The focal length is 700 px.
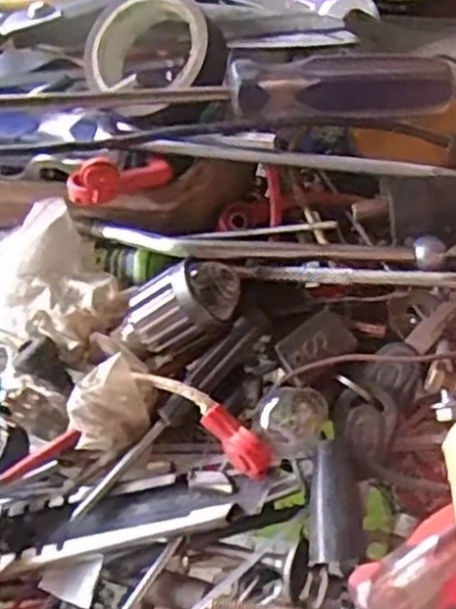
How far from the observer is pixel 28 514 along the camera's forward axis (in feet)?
0.913

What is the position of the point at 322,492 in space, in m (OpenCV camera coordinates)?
(0.034, 0.065, 0.246)

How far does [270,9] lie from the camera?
1.017 feet

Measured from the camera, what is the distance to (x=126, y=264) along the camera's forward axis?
11.46 inches

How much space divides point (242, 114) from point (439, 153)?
3.43 inches

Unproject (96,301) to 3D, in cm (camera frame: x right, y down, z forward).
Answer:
(-4.8, -0.2, 27.8)

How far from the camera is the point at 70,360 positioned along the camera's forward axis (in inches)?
11.08

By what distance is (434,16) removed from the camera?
0.383 meters

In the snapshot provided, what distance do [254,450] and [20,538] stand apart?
0.095m

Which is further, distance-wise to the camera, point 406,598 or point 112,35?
point 112,35

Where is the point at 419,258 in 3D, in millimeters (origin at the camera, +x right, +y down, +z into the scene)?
(80, -19, 282)

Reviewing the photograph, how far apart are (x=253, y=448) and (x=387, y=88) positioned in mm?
151

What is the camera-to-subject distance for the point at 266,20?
30.6cm

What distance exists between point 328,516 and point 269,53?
19.5 cm

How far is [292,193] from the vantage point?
0.305m

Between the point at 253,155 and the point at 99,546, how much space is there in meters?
0.152

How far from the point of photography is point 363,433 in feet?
0.854

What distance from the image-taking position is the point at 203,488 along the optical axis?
26.0 cm

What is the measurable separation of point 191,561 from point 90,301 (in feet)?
0.334
